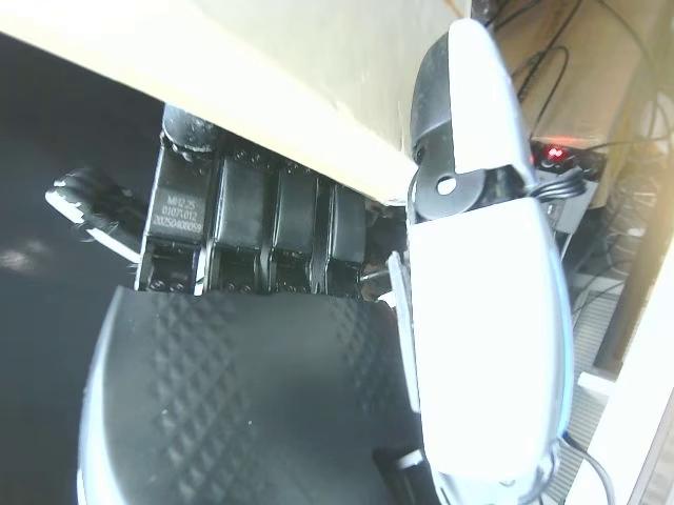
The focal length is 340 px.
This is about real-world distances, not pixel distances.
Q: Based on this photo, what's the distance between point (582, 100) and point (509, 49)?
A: 19.7 cm.
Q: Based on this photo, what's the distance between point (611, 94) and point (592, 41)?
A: 10.4 cm.
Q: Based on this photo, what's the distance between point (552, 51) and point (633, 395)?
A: 56.6 cm.
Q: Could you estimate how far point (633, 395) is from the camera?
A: 50.1 cm.
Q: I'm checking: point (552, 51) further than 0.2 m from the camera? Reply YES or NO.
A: YES.
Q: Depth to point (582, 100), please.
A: 47.0 cm.
